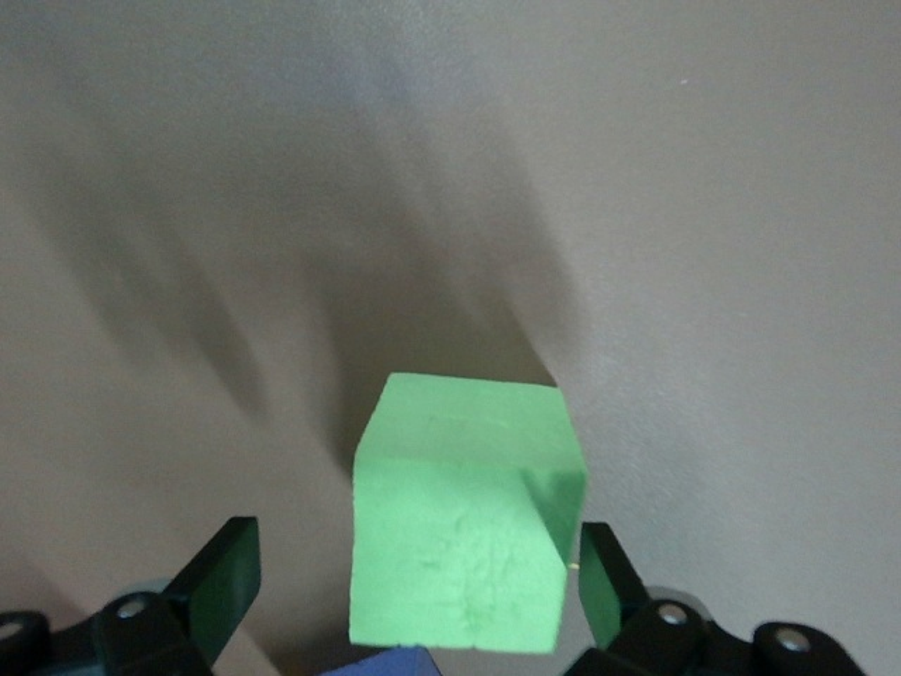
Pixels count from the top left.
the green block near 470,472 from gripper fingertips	1.7in.
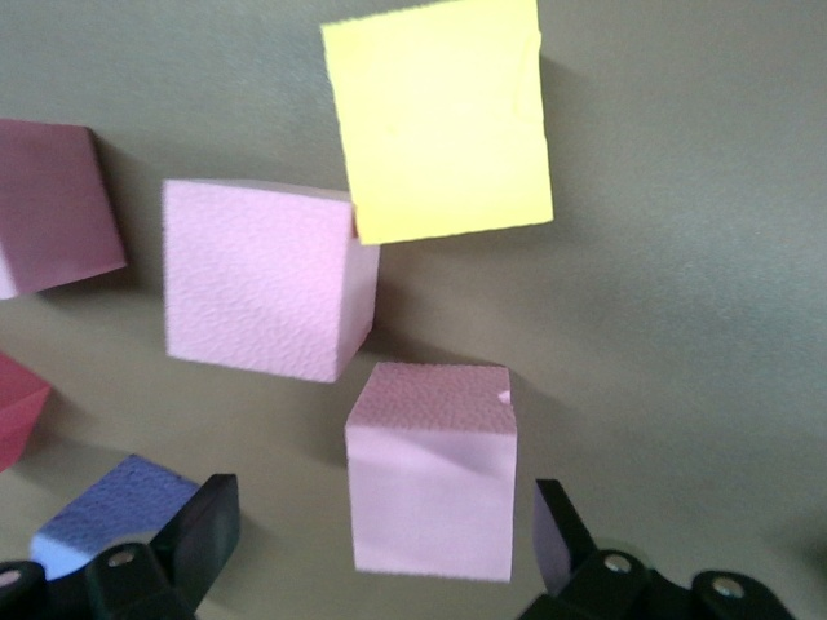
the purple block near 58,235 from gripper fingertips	6.5in.
